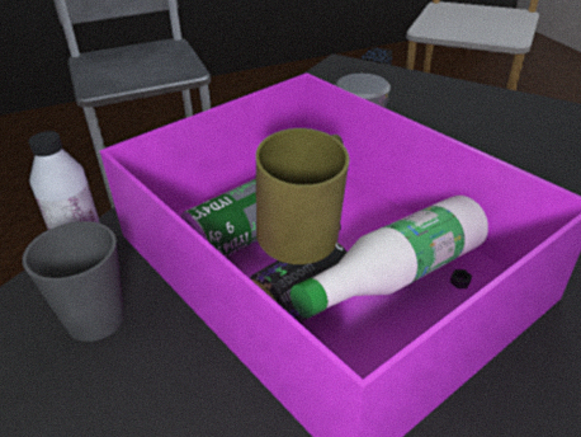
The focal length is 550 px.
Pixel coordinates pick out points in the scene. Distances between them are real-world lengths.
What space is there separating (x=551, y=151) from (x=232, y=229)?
0.495m

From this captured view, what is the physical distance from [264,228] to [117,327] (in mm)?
187

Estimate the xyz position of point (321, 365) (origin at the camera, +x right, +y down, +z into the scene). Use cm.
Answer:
(2.2, 10.4, 38.6)

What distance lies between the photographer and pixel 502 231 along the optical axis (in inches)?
23.29

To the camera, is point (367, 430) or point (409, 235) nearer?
point (367, 430)

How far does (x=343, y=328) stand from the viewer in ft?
1.783

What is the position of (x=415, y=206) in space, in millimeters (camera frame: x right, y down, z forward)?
(154, -15, 681)

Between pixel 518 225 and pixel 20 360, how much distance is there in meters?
0.516

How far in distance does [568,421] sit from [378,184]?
35.5 cm

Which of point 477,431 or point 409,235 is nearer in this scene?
point 477,431

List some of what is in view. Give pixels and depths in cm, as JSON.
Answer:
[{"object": "mug", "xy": [294, 208], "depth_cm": 47.3}, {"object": "cup", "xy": [83, 294], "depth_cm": 49.1}, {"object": "bottle", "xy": [58, 183], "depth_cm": 57.3}]

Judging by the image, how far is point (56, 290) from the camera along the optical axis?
0.482 meters

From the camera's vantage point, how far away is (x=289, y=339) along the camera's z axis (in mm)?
410

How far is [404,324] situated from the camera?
546 mm

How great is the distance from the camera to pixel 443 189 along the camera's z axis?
634mm

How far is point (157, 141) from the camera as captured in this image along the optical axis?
63.7 centimetres

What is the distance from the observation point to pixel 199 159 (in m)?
0.690
